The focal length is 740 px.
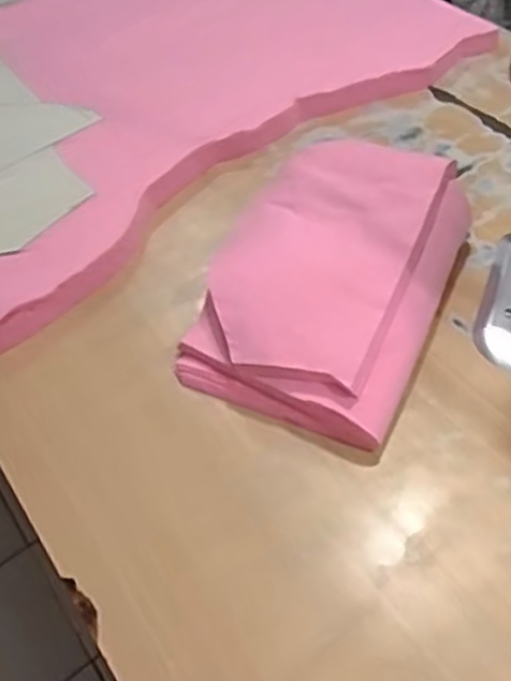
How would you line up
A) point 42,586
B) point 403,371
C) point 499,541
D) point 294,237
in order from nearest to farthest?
point 499,541, point 403,371, point 294,237, point 42,586

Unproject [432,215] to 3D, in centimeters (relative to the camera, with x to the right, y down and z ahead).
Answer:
(23.3, -16.5, 94.9)

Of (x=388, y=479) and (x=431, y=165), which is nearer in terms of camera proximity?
(x=388, y=479)

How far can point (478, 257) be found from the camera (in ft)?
3.47

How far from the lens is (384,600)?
0.78m

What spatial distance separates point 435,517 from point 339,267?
0.32 metres

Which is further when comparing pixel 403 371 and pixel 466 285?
pixel 466 285

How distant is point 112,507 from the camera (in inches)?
35.41

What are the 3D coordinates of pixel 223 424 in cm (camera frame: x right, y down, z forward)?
(-3.6, 9.8, 92.7)

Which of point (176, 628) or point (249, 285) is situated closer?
point (176, 628)

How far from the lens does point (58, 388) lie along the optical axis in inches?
40.43

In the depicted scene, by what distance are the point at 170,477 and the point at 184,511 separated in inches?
1.85

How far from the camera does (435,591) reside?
2.533 ft

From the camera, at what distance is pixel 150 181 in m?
1.21

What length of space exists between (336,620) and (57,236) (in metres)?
0.68

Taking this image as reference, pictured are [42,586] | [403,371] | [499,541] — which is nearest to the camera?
[499,541]

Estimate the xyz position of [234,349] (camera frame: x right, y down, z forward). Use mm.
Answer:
(-24, 9, 922)

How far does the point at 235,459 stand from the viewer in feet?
2.96

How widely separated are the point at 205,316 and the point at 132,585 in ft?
1.08

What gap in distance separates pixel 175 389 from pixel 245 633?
1.020ft

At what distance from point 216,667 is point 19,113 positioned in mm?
1051

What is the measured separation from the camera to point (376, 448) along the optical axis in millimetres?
874

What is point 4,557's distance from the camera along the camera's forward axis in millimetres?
1884
